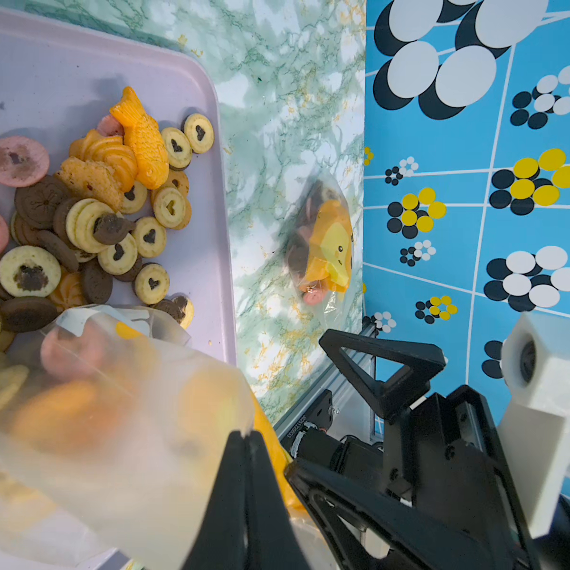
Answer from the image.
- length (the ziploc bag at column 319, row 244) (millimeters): 202
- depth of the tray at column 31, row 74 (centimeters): 19
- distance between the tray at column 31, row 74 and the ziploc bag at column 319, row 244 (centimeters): 32
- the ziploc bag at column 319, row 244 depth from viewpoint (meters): 0.40
